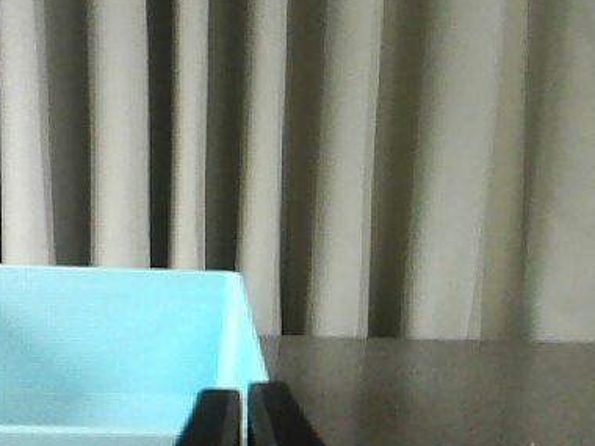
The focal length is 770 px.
(1) Determine whether the spot at (224, 445) is located at a distance greater than 60 mm from the camera. (yes/no)
Solution: yes
(2) What is the depth value of the spot at (77, 262)?
Solution: approximately 790 mm
(3) Does the camera see the spot at (33, 315) from a shorter distance than the spot at (295, 158)? (yes/no)
Solution: yes
(4) 1000 mm: is the spot at (118, 321) farther than that from the camera? (yes/no)
Solution: no
(5) Range to the spot at (542, 168)?
Solution: approximately 770 mm
(6) I need the actual distance from the spot at (224, 445) to the spot at (443, 282), not the on-screen one.
Solution: approximately 708 mm
